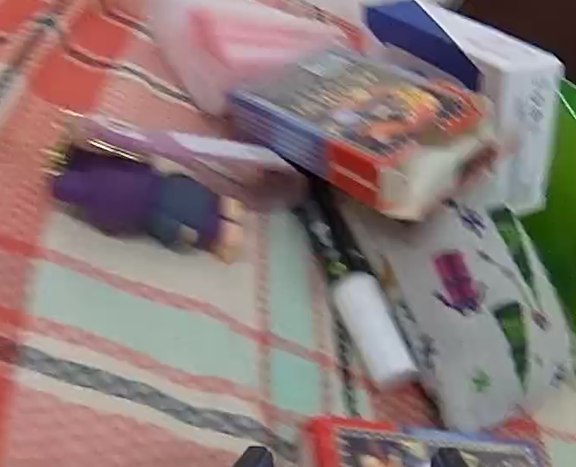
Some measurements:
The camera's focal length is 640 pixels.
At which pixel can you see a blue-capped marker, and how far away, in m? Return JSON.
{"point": null, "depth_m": null}

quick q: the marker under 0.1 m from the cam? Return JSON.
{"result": false}

